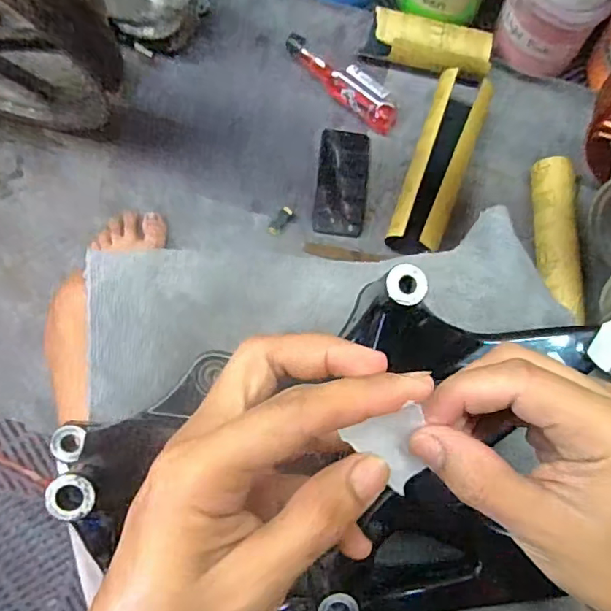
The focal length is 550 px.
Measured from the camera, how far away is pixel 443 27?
35.12 inches

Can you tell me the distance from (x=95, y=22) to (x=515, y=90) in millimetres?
604

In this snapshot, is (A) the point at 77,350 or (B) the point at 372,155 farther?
(B) the point at 372,155

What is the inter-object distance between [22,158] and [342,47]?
51.3 cm

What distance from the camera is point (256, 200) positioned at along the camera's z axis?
2.996 feet

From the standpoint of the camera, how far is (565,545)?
176mm

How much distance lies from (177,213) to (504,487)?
796mm

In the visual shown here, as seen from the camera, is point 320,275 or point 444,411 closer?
point 444,411

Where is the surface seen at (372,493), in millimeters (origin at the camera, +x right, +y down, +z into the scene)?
(24, 67, 187)

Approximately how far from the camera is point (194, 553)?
6.78 inches

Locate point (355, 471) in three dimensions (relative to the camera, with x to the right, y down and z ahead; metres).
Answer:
(0.018, 0.059, 0.188)

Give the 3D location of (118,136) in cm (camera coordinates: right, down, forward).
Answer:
(-26.0, -24.0, 92.5)

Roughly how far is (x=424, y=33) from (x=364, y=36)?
112 millimetres

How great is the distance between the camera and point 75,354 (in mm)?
396

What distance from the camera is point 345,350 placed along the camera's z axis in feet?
0.733

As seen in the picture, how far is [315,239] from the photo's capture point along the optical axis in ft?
2.887

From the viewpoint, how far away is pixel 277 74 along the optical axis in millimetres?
949

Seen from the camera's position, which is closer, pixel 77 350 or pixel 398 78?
pixel 77 350

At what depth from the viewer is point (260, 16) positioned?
3.189ft

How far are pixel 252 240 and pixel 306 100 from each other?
0.816 ft

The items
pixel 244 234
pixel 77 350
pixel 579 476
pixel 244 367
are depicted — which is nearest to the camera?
pixel 579 476

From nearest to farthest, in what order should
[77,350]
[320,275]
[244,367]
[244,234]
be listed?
[244,367]
[77,350]
[320,275]
[244,234]

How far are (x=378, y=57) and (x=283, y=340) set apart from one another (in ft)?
2.686
